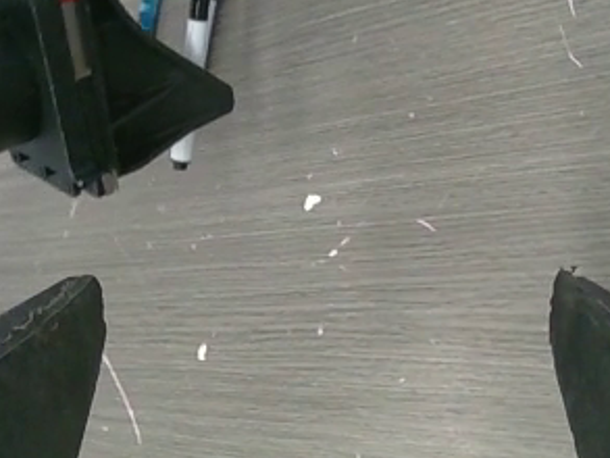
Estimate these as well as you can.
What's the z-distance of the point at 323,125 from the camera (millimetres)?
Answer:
400 millimetres
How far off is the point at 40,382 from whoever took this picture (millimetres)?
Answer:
120 millimetres
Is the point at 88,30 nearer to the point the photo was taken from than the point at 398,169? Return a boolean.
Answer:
true
